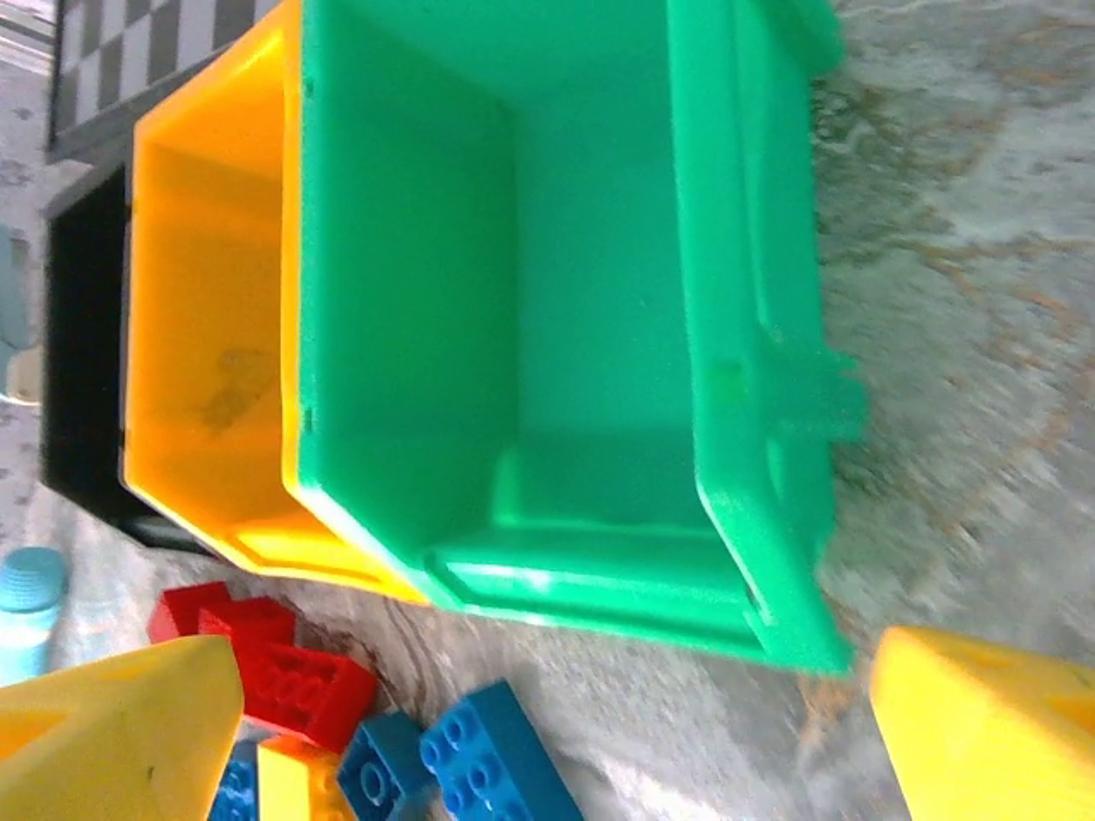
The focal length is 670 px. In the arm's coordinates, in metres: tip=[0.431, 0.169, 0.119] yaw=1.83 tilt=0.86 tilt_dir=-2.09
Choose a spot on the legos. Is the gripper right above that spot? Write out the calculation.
Legos: pixel (479, 761)
Where the gripper would land: (729, 608)
Gap right in the picture ~ -0.098 m
Gap up in the picture ~ -0.060 m
Picture right, in the arm's axes = (cos(yaw), sin(yaw)) = (cos(1.83), sin(1.83)) = (-0.256, 0.967)
Picture up, in the arm's axes = (-sin(yaw), cos(yaw)) = (-0.967, -0.256)
Move = gap right * picture right + gap up * picture up = -0.098 * (-0.256, 0.967) + (-0.060) * (-0.967, -0.256) = (0.083, -0.079) m
Target = tip + move = (0.431, 0.169) + (0.083, -0.079) = (0.514, 0.090) m
Length of the move = sqrt(0.083**2 + (-0.079)**2) = 0.115 m
Lined up (within 0.02 m)? 0.115 >= 0.02, so no
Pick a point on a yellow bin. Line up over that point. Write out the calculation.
Yellow bin: pixel (189, 344)
Where the gripper would land: (729, 608)
Gap right in the picture ~ -0.207 m
Gap up in the picture ~ 0.083 m
Picture right, in the arm's axes = (cos(yaw), sin(yaw)) = (cos(1.83), sin(1.83)) = (-0.256, 0.967)
Picture up, in the arm's axes = (-sin(yaw), cos(yaw)) = (-0.967, -0.256)
Move = gap right * picture right + gap up * picture up = -0.207 * (-0.256, 0.967) + 0.083 * (-0.967, -0.256) = (-0.027, -0.221) m
Target = tip + move = (0.431, 0.169) + (-0.027, -0.221) = (0.404, -0.052) m
Length of the move = sqrt((-0.027)**2 + (-0.221)**2) = 0.223 m
Already lined up (within 0.02 m)? 0.223 >= 0.02, so no
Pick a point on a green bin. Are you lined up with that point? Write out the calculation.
Green bin: pixel (565, 344)
Where the gripper would land: (729, 608)
Gap right in the picture ~ -0.068 m
Gap up in the picture ~ 0.071 m
Picture right, in the arm's axes = (cos(yaw), sin(yaw)) = (cos(1.83), sin(1.83)) = (-0.256, 0.967)
Picture up, in the arm's axes = (-sin(yaw), cos(yaw)) = (-0.967, -0.256)
Move = gap right * picture right + gap up * picture up = -0.068 * (-0.256, 0.967) + 0.071 * (-0.967, -0.256) = (-0.051, -0.084) m
Target = tip + move = (0.431, 0.169) + (-0.051, -0.084) = (0.380, 0.085) m
Length of the move = sqrt((-0.051)**2 + (-0.084)**2) = 0.098 m
Lined up (within 0.02 m)? 0.098 >= 0.02, so no
